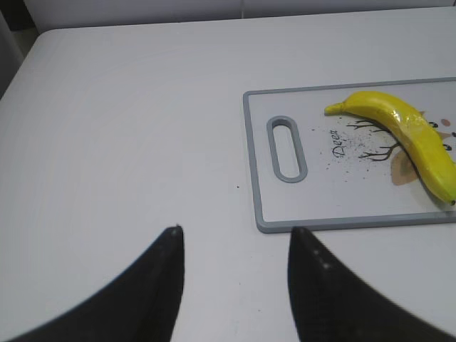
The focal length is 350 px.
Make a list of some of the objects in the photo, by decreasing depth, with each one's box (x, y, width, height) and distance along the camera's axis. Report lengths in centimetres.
- white cutting board: [244, 78, 212, 154], 40.5 cm
- yellow banana: [325, 91, 131, 113], 37.5 cm

